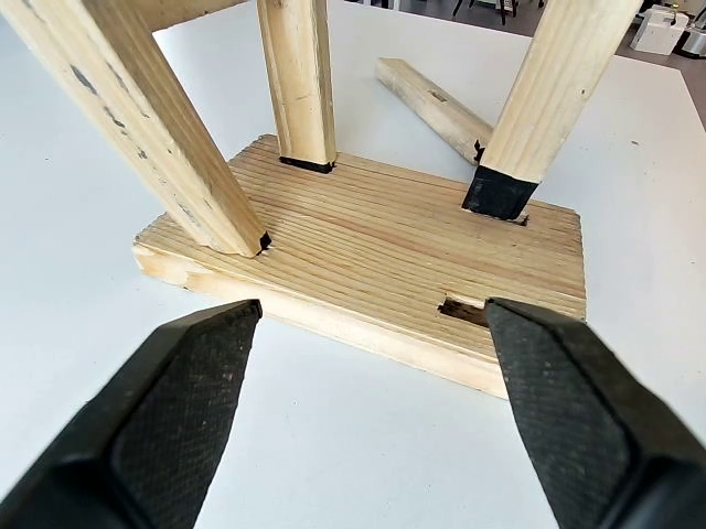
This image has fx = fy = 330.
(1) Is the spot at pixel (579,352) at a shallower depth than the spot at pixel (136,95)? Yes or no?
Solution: yes
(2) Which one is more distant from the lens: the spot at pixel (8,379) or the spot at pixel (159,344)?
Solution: spot at pixel (8,379)
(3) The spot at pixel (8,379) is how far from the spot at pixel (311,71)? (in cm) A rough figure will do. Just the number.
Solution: 22
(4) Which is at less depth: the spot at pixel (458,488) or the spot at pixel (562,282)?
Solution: spot at pixel (458,488)
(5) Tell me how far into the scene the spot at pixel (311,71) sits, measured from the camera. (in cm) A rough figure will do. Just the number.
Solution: 19
